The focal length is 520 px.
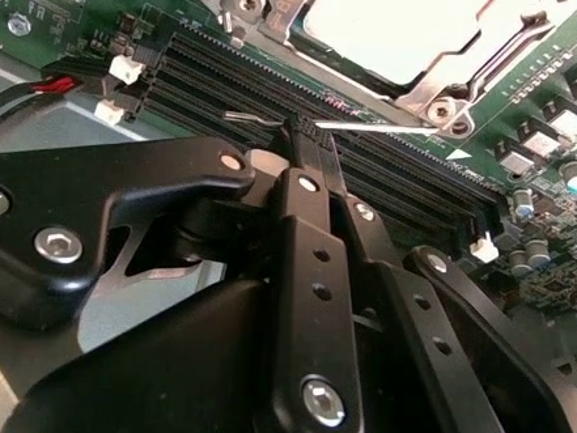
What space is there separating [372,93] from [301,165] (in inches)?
1.82

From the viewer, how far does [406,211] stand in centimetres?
20.7

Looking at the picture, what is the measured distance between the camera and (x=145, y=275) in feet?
0.353

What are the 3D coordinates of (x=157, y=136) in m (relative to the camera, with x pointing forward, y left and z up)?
(0.194, 0.050, 0.031)

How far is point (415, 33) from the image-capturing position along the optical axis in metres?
0.145

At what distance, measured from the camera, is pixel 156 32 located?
152 millimetres

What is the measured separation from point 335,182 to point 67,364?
0.089m

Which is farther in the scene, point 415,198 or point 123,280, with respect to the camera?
point 415,198

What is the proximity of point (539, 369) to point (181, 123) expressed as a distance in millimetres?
139

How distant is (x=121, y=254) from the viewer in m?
0.097

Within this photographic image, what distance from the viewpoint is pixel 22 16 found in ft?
0.537

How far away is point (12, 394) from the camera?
61 mm

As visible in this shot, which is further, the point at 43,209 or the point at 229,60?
the point at 229,60

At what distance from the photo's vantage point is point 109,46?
169 mm

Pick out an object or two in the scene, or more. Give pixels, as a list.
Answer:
- thin loose wire lever (389, 127)

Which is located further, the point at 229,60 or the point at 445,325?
the point at 229,60

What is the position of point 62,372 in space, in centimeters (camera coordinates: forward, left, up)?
(6.0, 2.7, -1.8)

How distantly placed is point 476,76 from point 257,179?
0.080 metres
